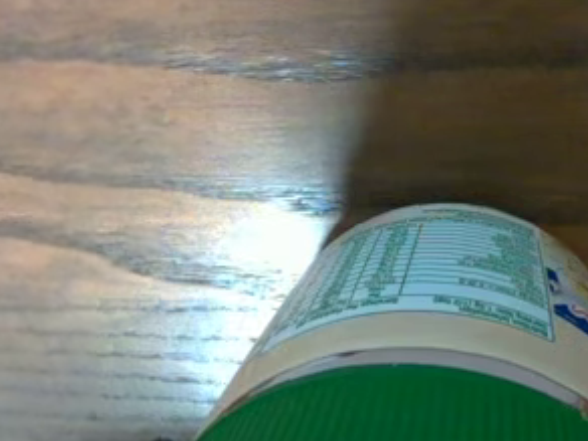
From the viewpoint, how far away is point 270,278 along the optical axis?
14.1 cm

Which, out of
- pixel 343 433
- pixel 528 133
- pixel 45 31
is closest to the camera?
pixel 343 433

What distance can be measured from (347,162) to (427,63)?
0.024m

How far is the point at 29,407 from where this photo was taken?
6.84 inches

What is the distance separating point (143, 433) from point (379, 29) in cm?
11.2

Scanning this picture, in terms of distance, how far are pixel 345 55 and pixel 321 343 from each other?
62 mm

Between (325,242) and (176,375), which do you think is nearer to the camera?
(325,242)

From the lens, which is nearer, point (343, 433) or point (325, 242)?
point (343, 433)

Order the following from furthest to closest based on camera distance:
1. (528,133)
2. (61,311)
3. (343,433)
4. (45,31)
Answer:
(61,311), (45,31), (528,133), (343,433)

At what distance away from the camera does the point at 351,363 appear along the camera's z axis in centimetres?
7.2

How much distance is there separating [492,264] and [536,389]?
2.8cm

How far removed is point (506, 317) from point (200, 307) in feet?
0.279

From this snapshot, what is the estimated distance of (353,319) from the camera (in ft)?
0.265

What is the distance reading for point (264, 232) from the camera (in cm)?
13.8

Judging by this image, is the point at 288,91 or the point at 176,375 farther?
the point at 176,375

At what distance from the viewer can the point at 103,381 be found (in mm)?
164

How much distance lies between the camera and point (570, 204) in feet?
0.383

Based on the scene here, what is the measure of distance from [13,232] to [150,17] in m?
0.059

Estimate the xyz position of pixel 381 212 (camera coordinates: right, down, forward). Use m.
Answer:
(0.018, -0.002, 0.129)

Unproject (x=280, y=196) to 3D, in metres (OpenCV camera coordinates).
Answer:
(-0.002, -0.005, 0.134)

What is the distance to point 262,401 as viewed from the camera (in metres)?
0.073

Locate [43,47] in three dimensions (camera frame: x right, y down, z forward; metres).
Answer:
(-0.047, -0.033, 0.139)

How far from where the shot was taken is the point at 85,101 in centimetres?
14.0
